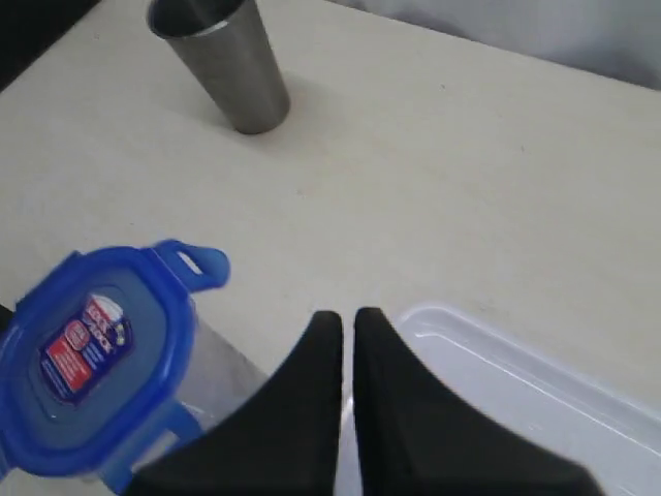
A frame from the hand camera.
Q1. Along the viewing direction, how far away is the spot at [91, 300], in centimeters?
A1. 21

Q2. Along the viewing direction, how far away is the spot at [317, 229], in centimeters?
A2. 42

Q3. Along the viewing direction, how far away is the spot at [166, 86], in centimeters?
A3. 56

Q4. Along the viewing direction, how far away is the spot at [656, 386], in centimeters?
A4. 30

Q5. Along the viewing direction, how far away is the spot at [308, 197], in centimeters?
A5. 44

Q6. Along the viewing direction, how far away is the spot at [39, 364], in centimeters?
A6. 20

